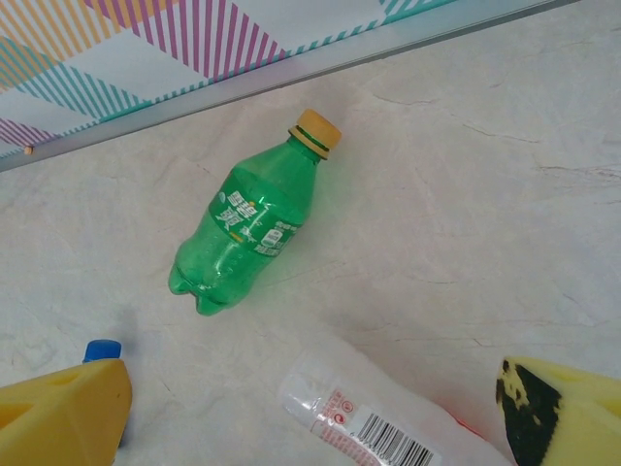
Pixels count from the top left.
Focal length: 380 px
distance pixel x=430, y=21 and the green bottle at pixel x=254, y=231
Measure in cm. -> 18.8 centimetres.
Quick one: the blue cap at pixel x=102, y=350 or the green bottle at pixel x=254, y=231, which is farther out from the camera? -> The blue cap.
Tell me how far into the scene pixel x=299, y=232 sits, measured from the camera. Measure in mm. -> 292 millimetres.
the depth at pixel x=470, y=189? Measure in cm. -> 23.4 centimetres.
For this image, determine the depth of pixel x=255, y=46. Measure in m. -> 0.309 metres.
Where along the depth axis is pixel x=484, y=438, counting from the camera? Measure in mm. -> 224 millimetres.
